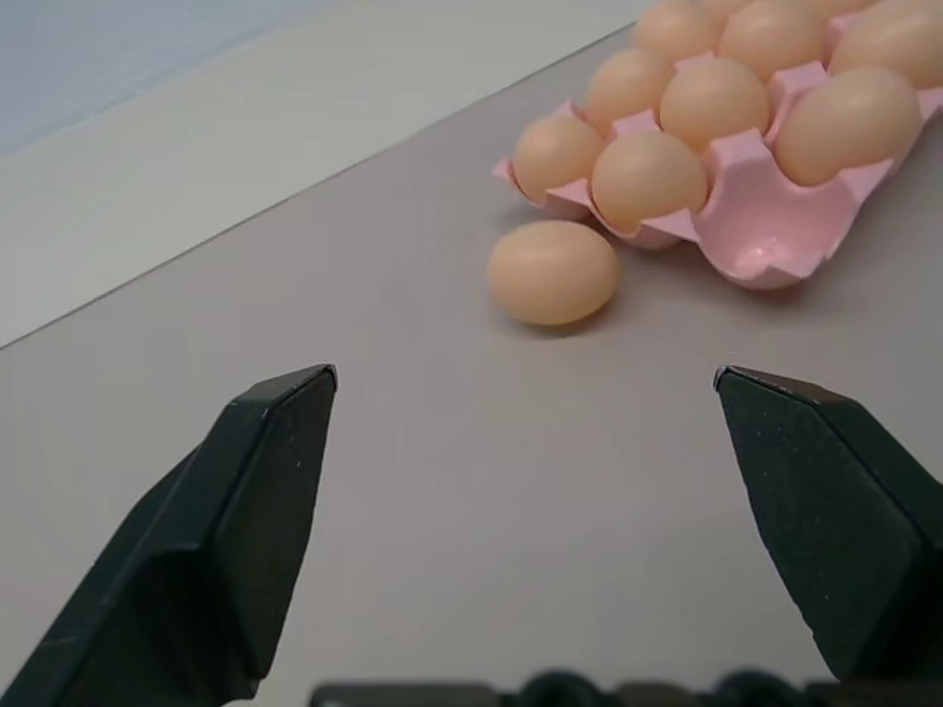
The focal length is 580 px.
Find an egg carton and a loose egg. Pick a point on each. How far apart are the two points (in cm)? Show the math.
Egg carton: at (766, 236), depth ≈ 21.3 cm
Loose egg: at (553, 271), depth ≈ 21.0 cm
Offset across the image ≈ 8.1 cm
Depth offset = 21.3 − 21.0 = 0.3 cm
Distance = √(offset across the image² + depth offset²) = √(8.1² + 0.3²) = 8.1 cm
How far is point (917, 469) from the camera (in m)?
0.07
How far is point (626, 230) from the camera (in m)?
0.22
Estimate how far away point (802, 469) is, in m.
0.08
